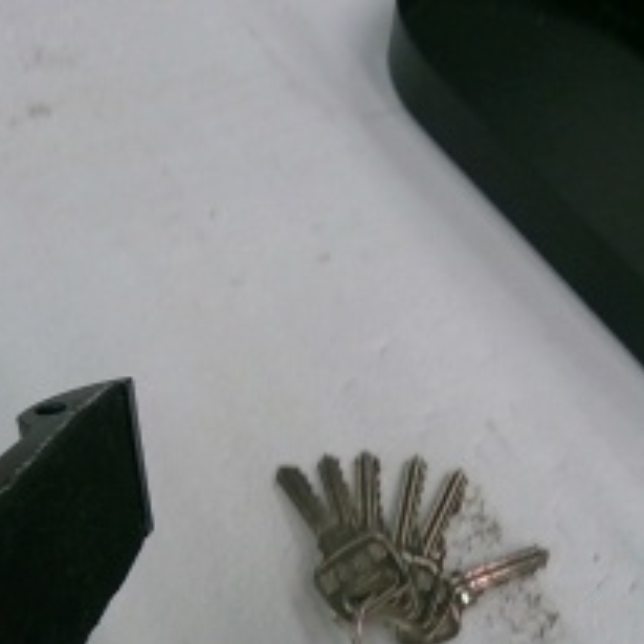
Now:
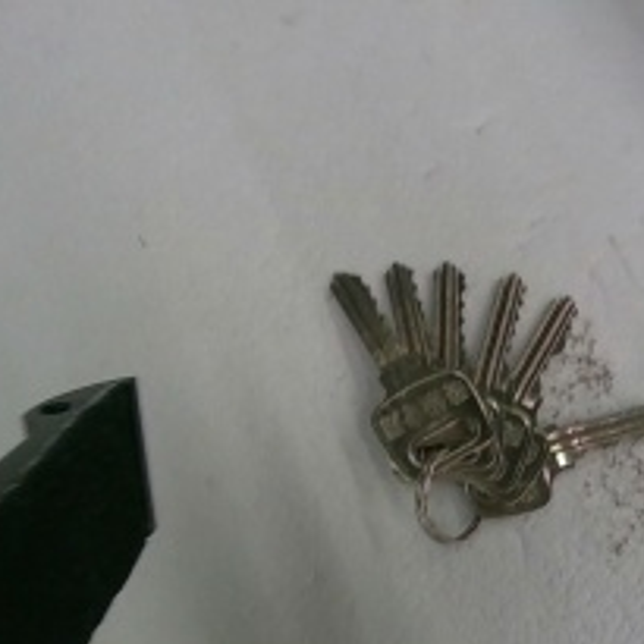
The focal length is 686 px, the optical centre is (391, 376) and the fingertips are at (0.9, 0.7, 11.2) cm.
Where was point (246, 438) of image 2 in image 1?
[213, 603]
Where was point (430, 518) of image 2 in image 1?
out of view
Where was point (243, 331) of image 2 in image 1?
[209, 518]
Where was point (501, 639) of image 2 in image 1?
out of view
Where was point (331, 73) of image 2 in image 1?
[269, 318]
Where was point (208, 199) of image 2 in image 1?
[178, 417]
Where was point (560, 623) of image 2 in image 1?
out of view
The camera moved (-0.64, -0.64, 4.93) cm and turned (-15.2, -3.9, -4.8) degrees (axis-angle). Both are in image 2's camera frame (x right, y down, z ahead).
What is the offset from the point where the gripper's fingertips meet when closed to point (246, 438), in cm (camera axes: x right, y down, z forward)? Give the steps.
In image 1: (213, 603)
Lens distortion: small
Without the rotation = (213, 603) rotated by (15.2, 3.9, 4.8) degrees = (259, 399)
Parallax in y = 399 - 438 = -39 px
Pixels from centre = 399 - 376 = 23 px
Depth = (focal length * move down - pixels from centre * move ahead) / parallax = (686 * (-0.64) - 23 * 4.93) / (-39) = (-439.04 - 113.39) / (-39) = -552.43 / (-39) = 14.2 cm
Right of the camera = (x - centre x) * depth / focal length = (246 - 391) * 14.2 / 686 = -3.0 cm
Down from the camera = (y - centre y) * depth / focal length = (438 - 376) * 14.2 / 686 = 1.3 cm
From the fingertips = (right, down, depth) - fingertips = (-3.0, 1.3, 14.2) - (0.9, 0.7, 11.2) = (-3.9, 0.6, 3.0) cm
Is that point where the fingertips would close? no
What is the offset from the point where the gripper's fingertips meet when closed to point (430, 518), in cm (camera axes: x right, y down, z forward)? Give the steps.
In image 1: out of view, so can't triangulate
Depth by eye ≈ 14.9 cm
Right of the camera = (x - centre x) * depth / focal length = (430 - 391) * 14.9 / 686 = 0.8 cm
Down from the camera = (y - centre y) * depth / focal length = (518 - 376) * 14.9 / 686 = 3.1 cm
From the fingertips = (right, down, depth) - fingertips = (0.8, 3.1, 14.9) - (0.9, 0.7, 11.2) = (-0.1, 2.4, 3.7) cm
Is that point where the fingertips would close? no
